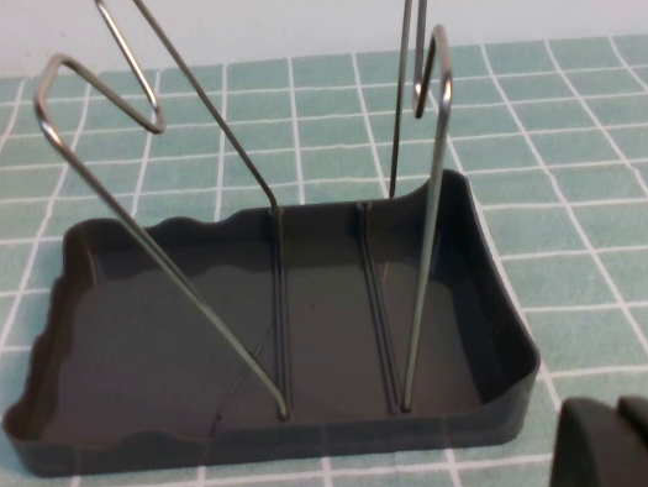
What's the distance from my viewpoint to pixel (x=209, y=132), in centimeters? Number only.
52.3

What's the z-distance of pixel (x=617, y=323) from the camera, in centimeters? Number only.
38.3

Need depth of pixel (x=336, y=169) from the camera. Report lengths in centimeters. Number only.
48.9

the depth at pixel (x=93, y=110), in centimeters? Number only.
54.5

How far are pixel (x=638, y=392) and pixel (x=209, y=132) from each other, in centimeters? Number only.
32.0

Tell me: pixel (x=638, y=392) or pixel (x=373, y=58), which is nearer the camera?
pixel (x=638, y=392)

